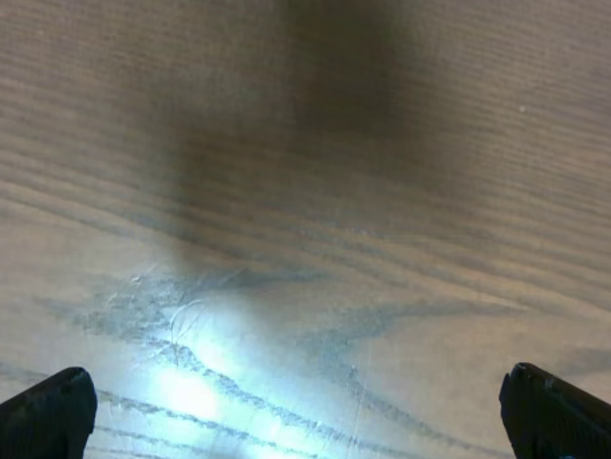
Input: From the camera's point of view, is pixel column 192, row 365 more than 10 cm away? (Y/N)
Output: Y.
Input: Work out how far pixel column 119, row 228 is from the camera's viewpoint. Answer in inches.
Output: About 7.7 in.
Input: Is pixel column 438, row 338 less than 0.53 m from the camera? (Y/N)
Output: Y.
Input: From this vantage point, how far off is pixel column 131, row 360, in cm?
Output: Pixel column 131, row 360 sits about 19.8 cm away.
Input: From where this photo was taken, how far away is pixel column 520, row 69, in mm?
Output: I'd estimate 216 mm.
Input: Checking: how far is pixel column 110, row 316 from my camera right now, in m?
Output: Close to 0.196 m.
